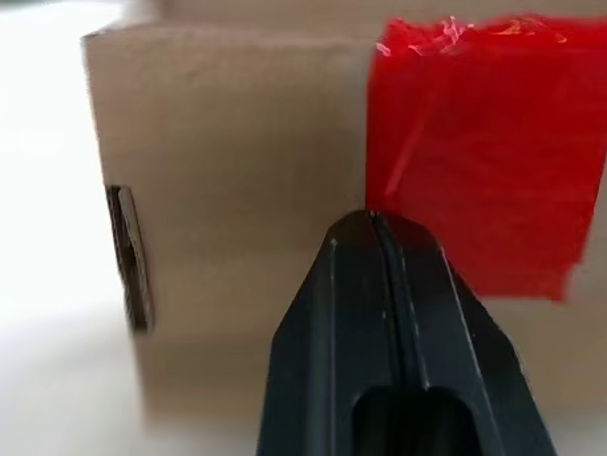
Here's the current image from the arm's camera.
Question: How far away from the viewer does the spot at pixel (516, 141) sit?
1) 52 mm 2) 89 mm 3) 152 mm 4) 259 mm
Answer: 2

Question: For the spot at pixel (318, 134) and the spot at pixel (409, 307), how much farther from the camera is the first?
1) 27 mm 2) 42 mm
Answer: 1

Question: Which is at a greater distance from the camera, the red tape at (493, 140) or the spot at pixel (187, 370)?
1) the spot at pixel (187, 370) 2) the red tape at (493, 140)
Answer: 1

